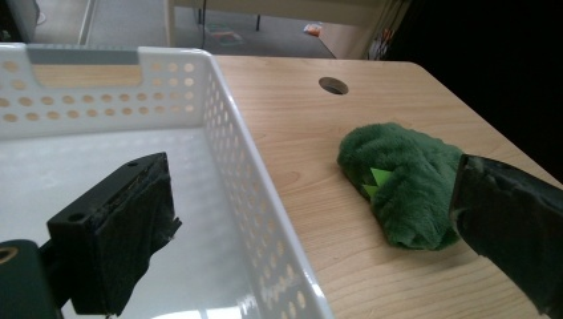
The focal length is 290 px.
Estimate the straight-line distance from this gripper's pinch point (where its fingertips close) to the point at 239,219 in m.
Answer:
0.135

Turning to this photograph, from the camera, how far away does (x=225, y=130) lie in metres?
0.244

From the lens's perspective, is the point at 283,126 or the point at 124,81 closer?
the point at 124,81

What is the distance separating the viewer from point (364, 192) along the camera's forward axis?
29.9 cm

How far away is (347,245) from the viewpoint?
0.258 metres

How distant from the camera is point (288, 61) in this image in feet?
1.570

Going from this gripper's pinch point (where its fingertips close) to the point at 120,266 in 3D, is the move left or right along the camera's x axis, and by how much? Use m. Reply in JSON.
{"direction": "left", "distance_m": 0.046}

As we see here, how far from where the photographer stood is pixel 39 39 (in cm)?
147.6

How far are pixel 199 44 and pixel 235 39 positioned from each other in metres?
0.275

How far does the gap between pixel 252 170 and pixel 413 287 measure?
17.2 cm

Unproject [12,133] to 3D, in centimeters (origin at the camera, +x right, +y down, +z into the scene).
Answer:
(-23.7, -2.3, 25.3)

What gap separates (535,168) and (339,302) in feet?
1.306

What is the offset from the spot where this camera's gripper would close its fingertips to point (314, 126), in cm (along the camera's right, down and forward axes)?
(3.1, -4.4, 25.8)

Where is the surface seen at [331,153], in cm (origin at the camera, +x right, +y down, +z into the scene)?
(5.9, -0.7, 34.1)

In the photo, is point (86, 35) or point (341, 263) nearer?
point (341, 263)

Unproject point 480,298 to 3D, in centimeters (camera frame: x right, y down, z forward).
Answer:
(17.3, 12.1, 24.9)

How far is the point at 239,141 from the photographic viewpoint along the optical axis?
214 millimetres

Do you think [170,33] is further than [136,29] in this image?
No

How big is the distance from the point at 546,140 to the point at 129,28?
2.131 meters

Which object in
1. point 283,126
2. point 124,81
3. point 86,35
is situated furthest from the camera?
point 86,35

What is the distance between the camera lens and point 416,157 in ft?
0.897

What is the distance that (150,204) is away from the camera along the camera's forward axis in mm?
75

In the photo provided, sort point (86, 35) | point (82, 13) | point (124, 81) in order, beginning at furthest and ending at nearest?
point (82, 13) > point (86, 35) > point (124, 81)

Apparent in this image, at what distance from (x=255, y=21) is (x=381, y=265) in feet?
7.507

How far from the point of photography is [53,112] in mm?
255

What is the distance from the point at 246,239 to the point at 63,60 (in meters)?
0.208

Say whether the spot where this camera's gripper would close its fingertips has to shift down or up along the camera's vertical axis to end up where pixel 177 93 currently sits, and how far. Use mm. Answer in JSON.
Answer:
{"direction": "up", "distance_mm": 68}
